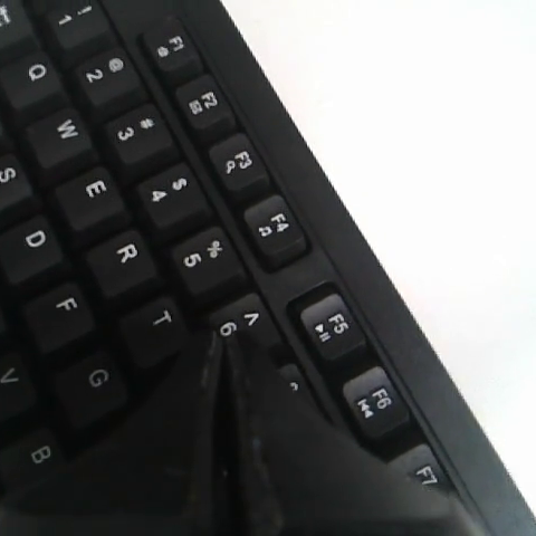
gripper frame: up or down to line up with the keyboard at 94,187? up
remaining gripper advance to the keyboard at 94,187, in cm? 4
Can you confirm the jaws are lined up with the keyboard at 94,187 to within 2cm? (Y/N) N
